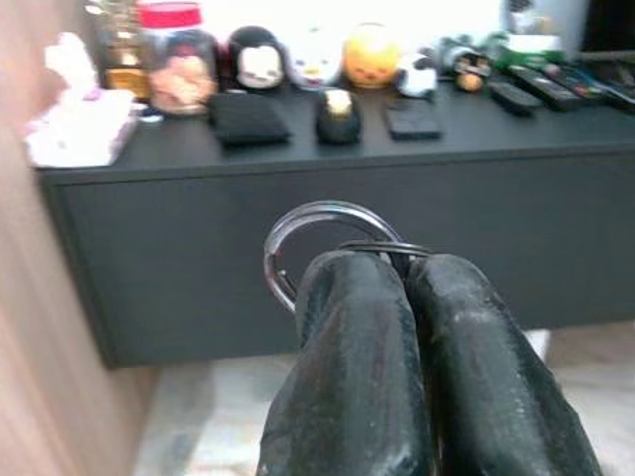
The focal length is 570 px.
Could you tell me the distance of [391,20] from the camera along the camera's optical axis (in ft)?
3.470

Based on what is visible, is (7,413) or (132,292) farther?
(132,292)

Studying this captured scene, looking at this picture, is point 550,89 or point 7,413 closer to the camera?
point 7,413

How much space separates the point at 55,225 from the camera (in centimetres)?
78.0

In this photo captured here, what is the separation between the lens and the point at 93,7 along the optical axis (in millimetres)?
921

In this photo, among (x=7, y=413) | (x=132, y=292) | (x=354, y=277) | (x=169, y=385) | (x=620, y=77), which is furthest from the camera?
(x=169, y=385)

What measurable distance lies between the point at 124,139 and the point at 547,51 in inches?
30.05

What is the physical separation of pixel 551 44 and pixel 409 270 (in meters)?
1.089

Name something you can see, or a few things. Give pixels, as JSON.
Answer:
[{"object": "metal key ring", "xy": [322, 247]}]

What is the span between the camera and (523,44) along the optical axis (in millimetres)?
1027

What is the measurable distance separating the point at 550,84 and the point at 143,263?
713 millimetres

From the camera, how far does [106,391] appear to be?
2.943 feet

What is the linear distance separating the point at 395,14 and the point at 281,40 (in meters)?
0.218

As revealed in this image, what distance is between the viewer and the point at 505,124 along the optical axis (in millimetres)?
835

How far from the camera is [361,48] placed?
3.223 ft

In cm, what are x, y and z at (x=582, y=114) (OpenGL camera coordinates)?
(41.1, 19.3, -84.9)

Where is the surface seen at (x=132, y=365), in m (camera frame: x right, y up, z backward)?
(-0.292, -0.203, -0.911)

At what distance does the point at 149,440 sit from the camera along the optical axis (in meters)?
1.046
